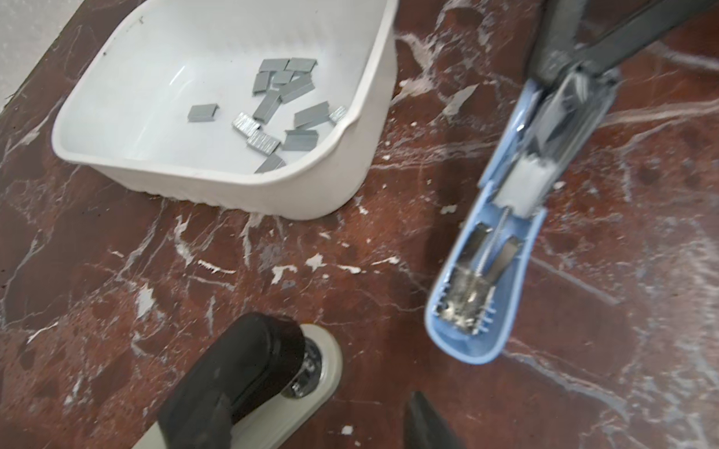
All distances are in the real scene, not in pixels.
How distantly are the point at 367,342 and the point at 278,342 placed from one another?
0.204ft

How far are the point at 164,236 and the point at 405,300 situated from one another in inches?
7.11

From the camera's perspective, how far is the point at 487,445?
0.177 m

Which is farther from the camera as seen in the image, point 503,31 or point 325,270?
point 503,31

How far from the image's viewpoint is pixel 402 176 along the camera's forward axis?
242 millimetres

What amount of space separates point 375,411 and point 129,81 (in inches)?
12.04

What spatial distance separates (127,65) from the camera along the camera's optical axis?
304 mm

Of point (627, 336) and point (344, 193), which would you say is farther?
point (344, 193)

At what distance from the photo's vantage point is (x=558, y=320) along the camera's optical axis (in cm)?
18.9

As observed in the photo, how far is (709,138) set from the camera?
205 mm

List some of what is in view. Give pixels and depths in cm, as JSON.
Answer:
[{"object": "table", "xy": [63, 326], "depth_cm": 26.6}]

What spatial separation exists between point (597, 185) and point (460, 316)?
0.390 feet

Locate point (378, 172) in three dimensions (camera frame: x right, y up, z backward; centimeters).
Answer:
(1.1, 3.2, -24.8)

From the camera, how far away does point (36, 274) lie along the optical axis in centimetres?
29.7

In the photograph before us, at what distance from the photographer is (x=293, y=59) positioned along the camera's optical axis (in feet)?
0.996

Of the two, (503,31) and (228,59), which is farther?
(228,59)

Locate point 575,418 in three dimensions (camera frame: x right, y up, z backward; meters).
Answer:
(0.085, -0.072, -0.174)

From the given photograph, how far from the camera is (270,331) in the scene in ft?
0.520
